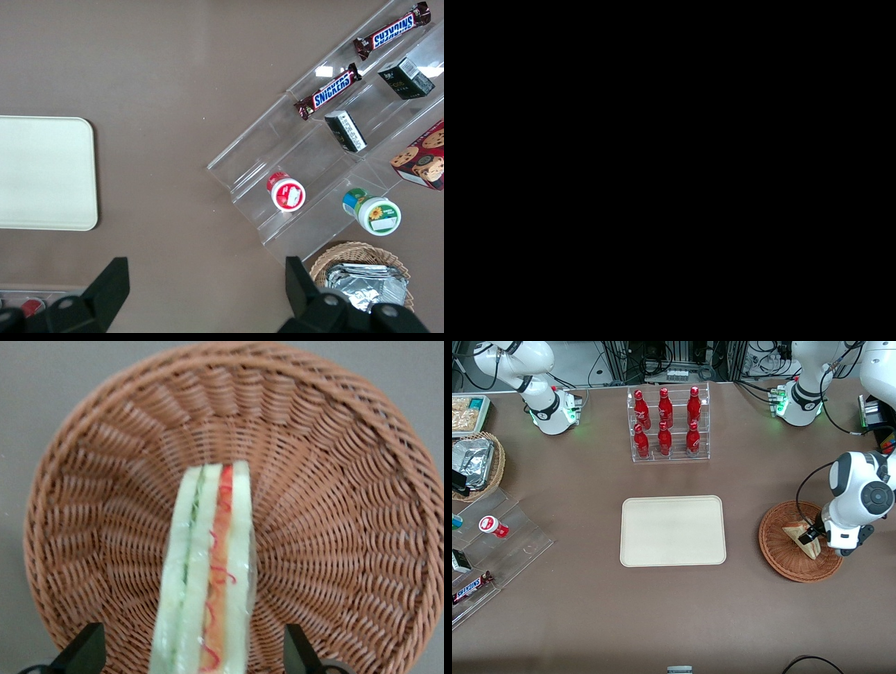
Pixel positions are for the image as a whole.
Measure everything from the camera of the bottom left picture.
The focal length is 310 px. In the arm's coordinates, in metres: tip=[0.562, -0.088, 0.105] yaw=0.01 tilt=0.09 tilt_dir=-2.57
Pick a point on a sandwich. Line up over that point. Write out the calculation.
Sandwich: pixel (205, 597)
Spot straight below the gripper: (196, 627)
Gap right in the image ≈ 0.005 m
Gap up in the image ≈ 0.015 m
Image right, in the arm's axes = (cos(yaw), sin(yaw)) = (cos(0.01), sin(0.01)) = (1.000, 0.010)
Image up, in the arm's axes = (-sin(yaw), cos(yaw)) = (-0.010, 1.000)
Move = gap right * image right + gap up * image up = 0.005 * (1.000, 0.010) + 0.015 * (-0.010, 1.000) = (0.005, 0.015) m
Target = tip + move = (0.562, -0.088) + (0.005, 0.015) = (0.567, -0.073) m
Length of the move = sqrt(0.005^2 + 0.015^2) = 0.016 m
Lined up already (within 0.02 m)? 0.016 < 0.02, so yes
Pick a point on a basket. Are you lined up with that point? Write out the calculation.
Basket: pixel (343, 534)
Spot straight below the gripper: (196, 627)
Gap right in the image ≈ 0.104 m
Gap up in the image ≈ 0.031 m
Image right, in the arm's axes = (cos(yaw), sin(yaw)) = (cos(0.01), sin(0.01)) = (1.000, 0.010)
Image up, in the arm's axes = (-sin(yaw), cos(yaw)) = (-0.010, 1.000)
Move = gap right * image right + gap up * image up = 0.104 * (1.000, 0.010) + 0.031 * (-0.010, 1.000) = (0.104, 0.032) m
Target = tip + move = (0.562, -0.088) + (0.104, 0.032) = (0.666, -0.056) m
Length of the move = sqrt(0.104^2 + 0.032^2) = 0.109 m
Lined up (within 0.02 m)? 0.109 >= 0.02, so no
